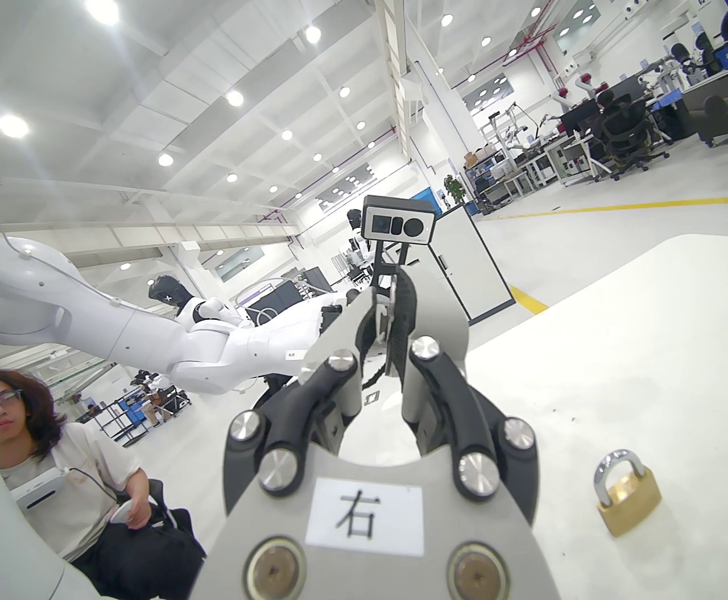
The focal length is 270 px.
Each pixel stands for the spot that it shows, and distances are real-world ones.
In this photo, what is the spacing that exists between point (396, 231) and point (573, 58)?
798.0cm

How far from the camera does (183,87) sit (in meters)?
3.002

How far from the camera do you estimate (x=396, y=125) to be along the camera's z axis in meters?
6.013

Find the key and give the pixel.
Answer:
(390, 312)

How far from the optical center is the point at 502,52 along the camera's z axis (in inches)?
226.35

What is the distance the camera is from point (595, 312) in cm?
39.3

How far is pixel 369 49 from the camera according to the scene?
4234 mm

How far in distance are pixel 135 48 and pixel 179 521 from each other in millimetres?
3985

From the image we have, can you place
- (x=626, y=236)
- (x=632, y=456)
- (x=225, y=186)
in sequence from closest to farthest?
(x=632, y=456)
(x=626, y=236)
(x=225, y=186)

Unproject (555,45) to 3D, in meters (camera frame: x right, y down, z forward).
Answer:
(3.905, -5.159, 5.534)

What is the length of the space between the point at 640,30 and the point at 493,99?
2693 millimetres

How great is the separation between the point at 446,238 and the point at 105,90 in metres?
3.954

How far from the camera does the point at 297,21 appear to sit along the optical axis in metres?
2.919

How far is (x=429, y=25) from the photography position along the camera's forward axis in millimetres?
4121

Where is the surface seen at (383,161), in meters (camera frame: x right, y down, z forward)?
(0.245, -2.756, 6.069)

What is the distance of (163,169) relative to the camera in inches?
158.13

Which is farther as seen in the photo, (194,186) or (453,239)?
(194,186)

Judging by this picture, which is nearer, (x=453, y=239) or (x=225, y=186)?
(x=453, y=239)
